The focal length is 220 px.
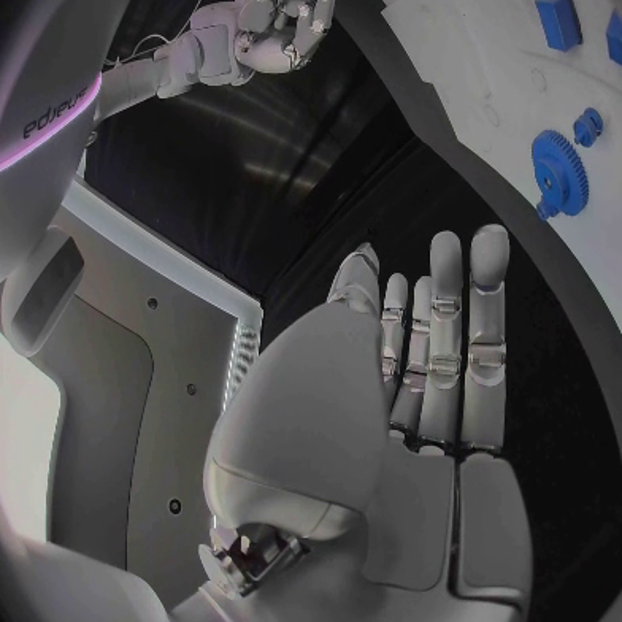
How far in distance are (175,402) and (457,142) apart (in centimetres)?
155.1

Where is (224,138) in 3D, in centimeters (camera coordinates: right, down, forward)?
(-47.6, -72.3, 96.5)

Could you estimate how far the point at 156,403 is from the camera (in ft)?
3.508

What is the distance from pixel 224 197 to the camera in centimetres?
118.3

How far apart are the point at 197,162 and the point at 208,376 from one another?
3.375 ft

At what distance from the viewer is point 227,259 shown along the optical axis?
1.466m

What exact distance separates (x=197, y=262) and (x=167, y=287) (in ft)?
0.841

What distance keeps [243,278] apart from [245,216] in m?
0.422

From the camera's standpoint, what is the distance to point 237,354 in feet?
4.689

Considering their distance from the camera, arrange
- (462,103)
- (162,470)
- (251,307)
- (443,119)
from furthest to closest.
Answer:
(251,307), (162,470), (443,119), (462,103)

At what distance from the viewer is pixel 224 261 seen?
57.83 inches

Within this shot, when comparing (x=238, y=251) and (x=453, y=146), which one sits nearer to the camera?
(x=453, y=146)

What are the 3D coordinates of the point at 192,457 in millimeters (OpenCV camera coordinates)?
(-761, 726, 1132)

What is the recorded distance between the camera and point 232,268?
1519 mm

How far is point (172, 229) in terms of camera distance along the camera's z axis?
4.109 feet

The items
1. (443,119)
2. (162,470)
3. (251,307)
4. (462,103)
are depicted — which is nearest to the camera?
(462,103)

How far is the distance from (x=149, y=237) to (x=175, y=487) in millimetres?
1269

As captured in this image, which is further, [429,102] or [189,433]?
[189,433]

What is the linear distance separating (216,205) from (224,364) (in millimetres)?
809

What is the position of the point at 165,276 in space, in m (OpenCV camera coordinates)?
(-0.937, -0.173, 1.218)

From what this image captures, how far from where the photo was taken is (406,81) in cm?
29.9

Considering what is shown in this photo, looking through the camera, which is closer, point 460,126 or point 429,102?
point 460,126

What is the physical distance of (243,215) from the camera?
1.273 meters
